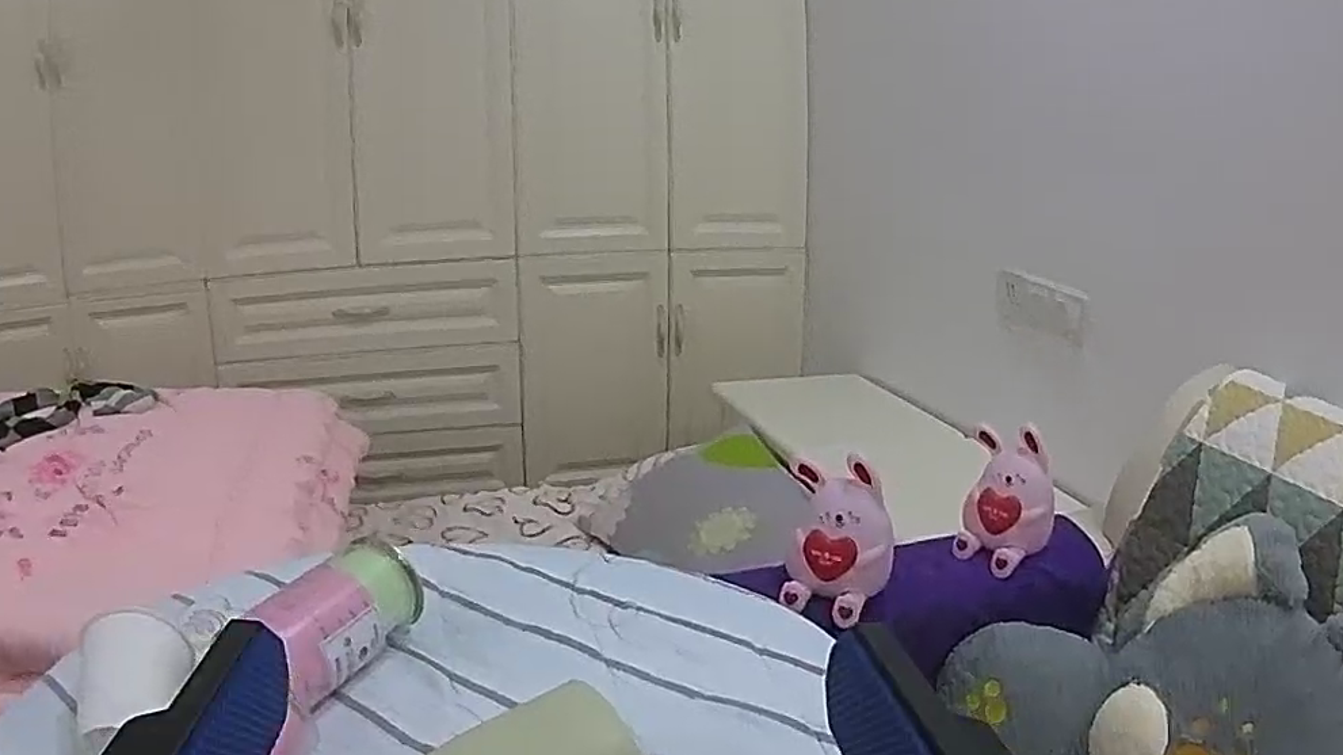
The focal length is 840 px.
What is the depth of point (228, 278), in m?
1.956
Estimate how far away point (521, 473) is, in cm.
223.0
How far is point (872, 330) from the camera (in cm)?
188.1
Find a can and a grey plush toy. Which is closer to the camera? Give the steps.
Can: pixel (346, 610), depth: about 46.8 cm
Grey plush toy: pixel (1227, 708), depth: about 52.1 cm
Comparison: 46.8 < 52.1
Closer to the camera: can
